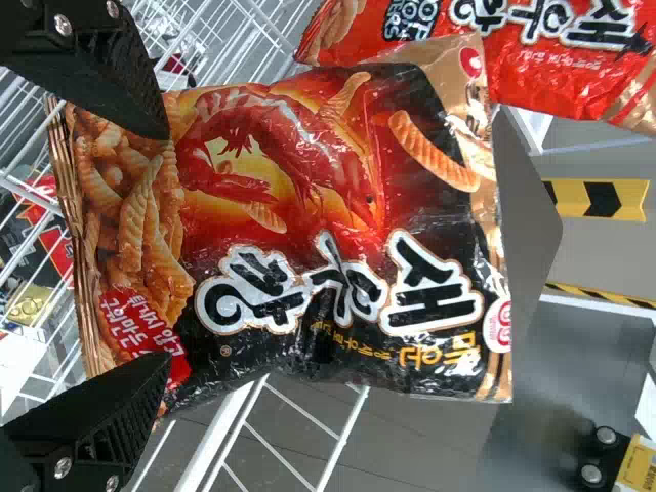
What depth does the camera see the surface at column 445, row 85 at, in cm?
Roughly 16.7 centimetres.
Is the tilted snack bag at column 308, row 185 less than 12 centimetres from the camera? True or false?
False.
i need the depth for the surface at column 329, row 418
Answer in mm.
Roughly 570 millimetres.
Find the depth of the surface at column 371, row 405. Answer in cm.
Roughly 61.9 centimetres.
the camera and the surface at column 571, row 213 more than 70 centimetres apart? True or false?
True.
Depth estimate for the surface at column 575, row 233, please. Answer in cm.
Roughly 146.5 centimetres.
